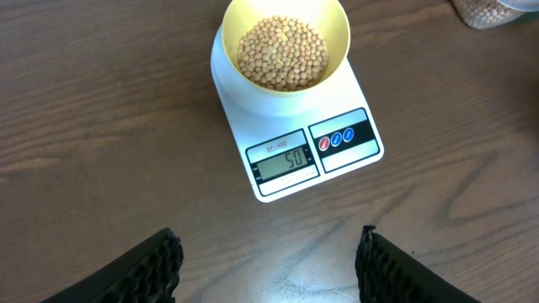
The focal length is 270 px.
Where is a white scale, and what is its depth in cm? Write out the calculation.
Pixel: (307, 135)
Opposite edges: (228, 121), (353, 74)
Size in pixels = sqrt((353 - 228)^2 + (121 - 74)^2) = 134 px
Actual size ≈ 14.9 cm
Distance from the camera = focal length * actual size / size in pixels = 270 * 14.9 / 134 = 30.0 cm
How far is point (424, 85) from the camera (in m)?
0.333
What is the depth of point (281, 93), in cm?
24.0
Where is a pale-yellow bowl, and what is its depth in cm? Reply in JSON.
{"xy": [322, 13], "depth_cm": 27.6}
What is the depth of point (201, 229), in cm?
29.8
